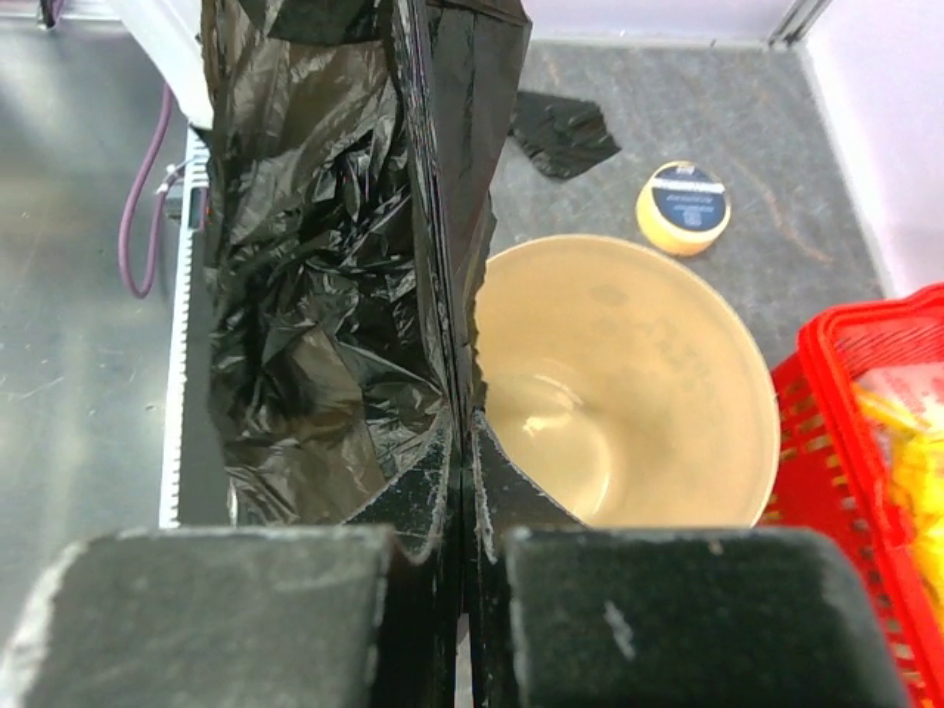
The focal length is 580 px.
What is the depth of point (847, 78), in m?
0.787
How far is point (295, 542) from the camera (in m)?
0.034
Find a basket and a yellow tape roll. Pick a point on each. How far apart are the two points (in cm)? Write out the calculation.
Basket: pixel (831, 478), depth ~ 42.2 cm
Yellow tape roll: pixel (683, 205), depth ~ 67.3 cm
Offset in the image plane ~ 26.7 cm
Depth offset = 67.3 - 42.2 = 25.1 cm
Straight-line distance = sqrt(offset in the image plane**2 + depth offset**2) = sqrt(26.7**2 + 25.1**2) = 36.6 cm
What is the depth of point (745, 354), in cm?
39.0
